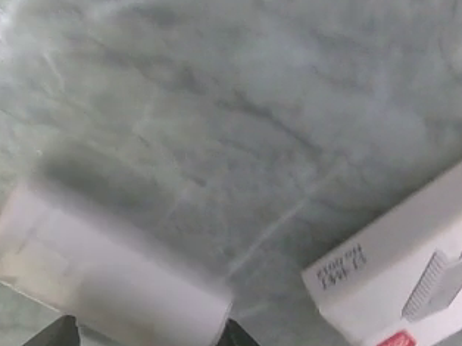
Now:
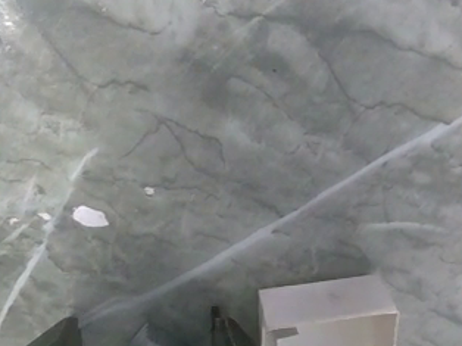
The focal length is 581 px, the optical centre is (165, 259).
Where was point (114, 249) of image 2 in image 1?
out of view
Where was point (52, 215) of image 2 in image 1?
out of view
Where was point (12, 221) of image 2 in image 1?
out of view
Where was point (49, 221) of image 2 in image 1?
out of view
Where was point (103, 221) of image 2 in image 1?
out of view
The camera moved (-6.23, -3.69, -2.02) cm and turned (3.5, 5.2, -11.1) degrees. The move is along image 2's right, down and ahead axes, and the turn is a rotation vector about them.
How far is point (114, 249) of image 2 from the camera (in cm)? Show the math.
Match in image 1: out of view, so can't triangulate
Estimated depth ≈ 13.9 cm
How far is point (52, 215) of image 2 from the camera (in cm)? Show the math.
Match in image 1: out of view, so can't triangulate
Estimated depth ≈ 13.5 cm
